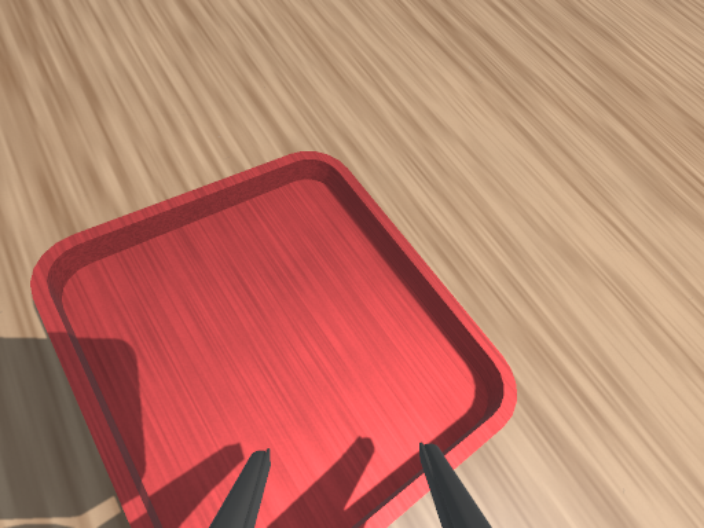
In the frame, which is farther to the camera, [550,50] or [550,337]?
[550,50]

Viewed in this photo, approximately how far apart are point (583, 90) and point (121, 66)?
260 mm

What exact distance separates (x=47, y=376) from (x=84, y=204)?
6.8 centimetres

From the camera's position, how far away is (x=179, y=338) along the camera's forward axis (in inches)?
6.05

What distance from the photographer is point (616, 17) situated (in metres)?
0.334

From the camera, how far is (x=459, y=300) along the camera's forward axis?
185 millimetres

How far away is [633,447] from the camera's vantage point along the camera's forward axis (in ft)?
0.544

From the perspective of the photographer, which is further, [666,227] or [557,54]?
[557,54]

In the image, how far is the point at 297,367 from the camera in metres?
0.156

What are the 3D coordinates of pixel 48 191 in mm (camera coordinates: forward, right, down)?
(177, -118, -28)

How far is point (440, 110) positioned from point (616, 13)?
0.204 meters

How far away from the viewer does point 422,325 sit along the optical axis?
0.173m

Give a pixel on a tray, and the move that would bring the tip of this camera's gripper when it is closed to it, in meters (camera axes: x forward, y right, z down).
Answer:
(268, 351), offset (0.036, -0.027, -0.021)

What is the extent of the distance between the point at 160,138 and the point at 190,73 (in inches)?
1.80

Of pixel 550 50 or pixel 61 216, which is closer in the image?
pixel 61 216

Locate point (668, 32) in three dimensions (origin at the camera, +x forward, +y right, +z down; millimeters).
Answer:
(336, 235, -172)

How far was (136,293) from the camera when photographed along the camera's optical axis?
0.159 metres

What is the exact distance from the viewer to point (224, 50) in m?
0.238
